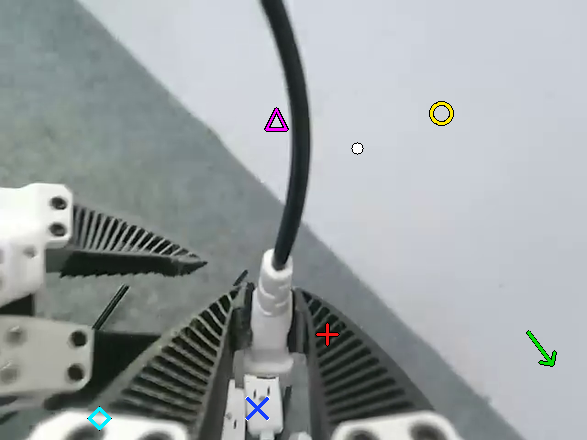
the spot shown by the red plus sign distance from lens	0.11 m.
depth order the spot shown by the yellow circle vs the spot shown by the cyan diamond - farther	The spot shown by the yellow circle.
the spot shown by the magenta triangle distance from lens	0.51 m.
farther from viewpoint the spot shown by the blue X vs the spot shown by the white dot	The spot shown by the white dot.
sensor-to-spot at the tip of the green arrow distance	0.45 m.
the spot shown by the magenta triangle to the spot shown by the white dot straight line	0.11 m.
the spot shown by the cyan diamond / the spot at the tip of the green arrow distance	0.50 m.
